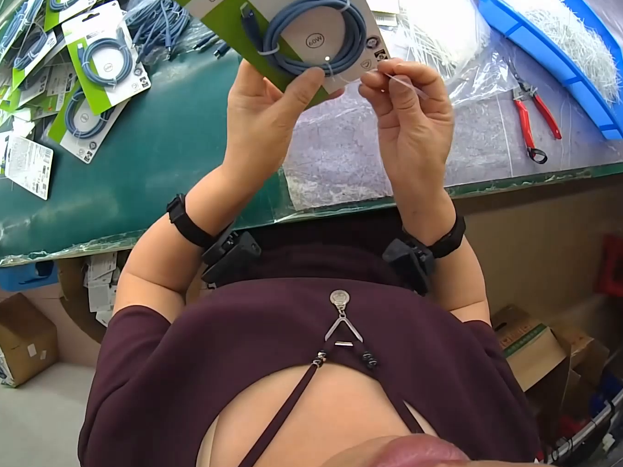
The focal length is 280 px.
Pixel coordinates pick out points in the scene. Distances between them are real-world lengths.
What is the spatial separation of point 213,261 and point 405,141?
0.22m

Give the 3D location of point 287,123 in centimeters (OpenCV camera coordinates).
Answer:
(-1.8, -8.5, 20.7)

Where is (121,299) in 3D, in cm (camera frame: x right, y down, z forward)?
(-21.0, 7.7, 25.8)

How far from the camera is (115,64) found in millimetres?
281

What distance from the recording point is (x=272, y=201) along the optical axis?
0.36 metres

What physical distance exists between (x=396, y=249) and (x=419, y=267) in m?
0.03

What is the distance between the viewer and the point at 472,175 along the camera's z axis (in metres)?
0.34

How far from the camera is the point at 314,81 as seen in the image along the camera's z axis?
196 millimetres

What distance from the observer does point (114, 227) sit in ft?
1.20

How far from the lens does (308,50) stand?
18.5cm

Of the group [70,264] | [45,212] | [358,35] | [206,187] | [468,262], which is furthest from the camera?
[70,264]

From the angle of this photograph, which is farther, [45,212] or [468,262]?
[45,212]

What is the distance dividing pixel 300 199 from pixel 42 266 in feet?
4.31

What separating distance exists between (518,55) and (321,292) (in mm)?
497

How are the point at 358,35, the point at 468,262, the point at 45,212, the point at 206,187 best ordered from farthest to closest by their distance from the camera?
the point at 45,212, the point at 468,262, the point at 206,187, the point at 358,35

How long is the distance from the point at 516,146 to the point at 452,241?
22.7 cm

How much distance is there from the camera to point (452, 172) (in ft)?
1.13

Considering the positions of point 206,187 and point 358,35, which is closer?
point 358,35

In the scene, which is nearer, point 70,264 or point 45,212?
point 45,212

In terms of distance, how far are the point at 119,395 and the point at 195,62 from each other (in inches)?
16.02

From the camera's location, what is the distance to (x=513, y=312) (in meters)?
1.13

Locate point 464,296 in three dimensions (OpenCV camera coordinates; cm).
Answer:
(19.1, 7.9, 30.9)

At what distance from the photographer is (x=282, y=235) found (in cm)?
40.4
